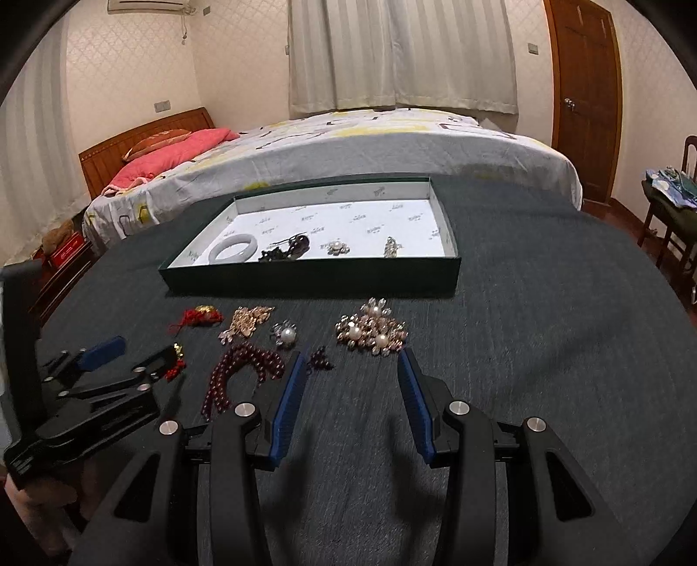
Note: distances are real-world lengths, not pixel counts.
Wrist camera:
### Judging from the image, how far is the spot at [364, 372] from the spot at [198, 363]? Use a full sentence.
The spot at [198, 363] lies at a distance from the spot at [364, 372] of about 0.138 m.

### Let me know the depth of the spot at [198, 363]. Use a full sentence.
Looking through the camera, the spot at [198, 363] is about 0.191 m away.

### What distance separates the spot at [319, 385] from the spot at [198, 179]? Use a full sentence.
The straight-line distance between the spot at [319, 385] and the spot at [198, 179] is 0.773 m.

### I want to know how far the spot at [322, 352] is from the camera. Use a full sentence.
Looking through the camera, the spot at [322, 352] is about 0.185 m away.

